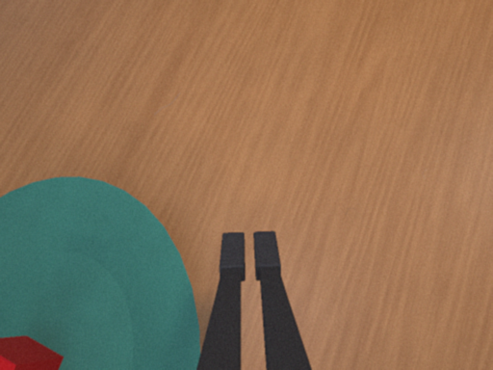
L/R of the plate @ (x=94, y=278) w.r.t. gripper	left
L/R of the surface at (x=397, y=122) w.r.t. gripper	right
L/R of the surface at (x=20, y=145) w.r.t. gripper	left
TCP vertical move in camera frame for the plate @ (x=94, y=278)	down
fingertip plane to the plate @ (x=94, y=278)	0.052 m
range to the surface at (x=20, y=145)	0.273 m
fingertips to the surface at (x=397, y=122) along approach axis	0.075 m
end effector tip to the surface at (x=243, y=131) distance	0.102 m
